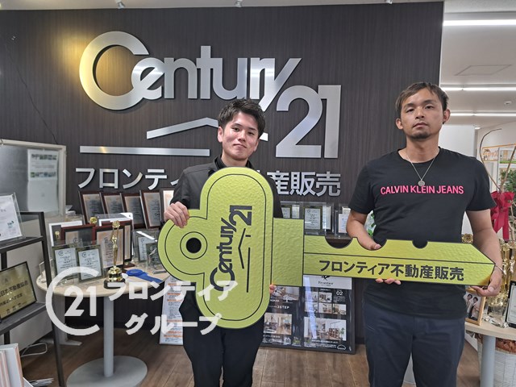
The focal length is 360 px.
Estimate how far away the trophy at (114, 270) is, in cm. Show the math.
Opposite edges: (114, 221), (114, 288)
Physical span ≈ 39.9 cm
Span in pixels = 288 − 221 = 67 px
Distance = focal length × physical span ÷ span in pixels = 360 × 39.9 ÷ 67 = 214.4 cm
